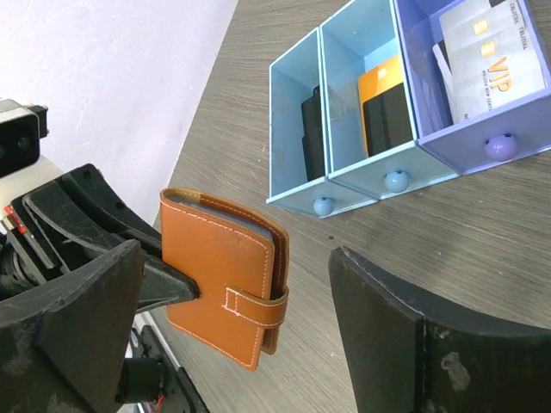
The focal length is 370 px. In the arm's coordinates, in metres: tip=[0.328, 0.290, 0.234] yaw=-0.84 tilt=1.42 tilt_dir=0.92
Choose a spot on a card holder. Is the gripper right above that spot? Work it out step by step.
Card holder: pixel (224, 244)
Spot straight below the gripper: (463, 310)
Gap right in the picture ≈ -0.038 m
Gap up in the picture ≈ 0.016 m
Picture right, in the arm's axes = (cos(yaw), sin(yaw)) = (cos(-0.84), sin(-0.84)) = (0.667, -0.745)
Picture up, in the arm's axes = (-sin(yaw), cos(yaw)) = (0.745, 0.667)
Move = gap right × picture right + gap up × picture up = -0.038 × (0.667, -0.745) + 0.016 × (0.745, 0.667) = (-0.013, 0.039) m
New position = tip + move = (0.328, 0.290) + (-0.013, 0.039) = (0.315, 0.329) m
Distance to move = √((-0.013)² + 0.039²) = 0.041 m
Lined up (within 0.02 m)? 0.041 ≥ 0.02, so no
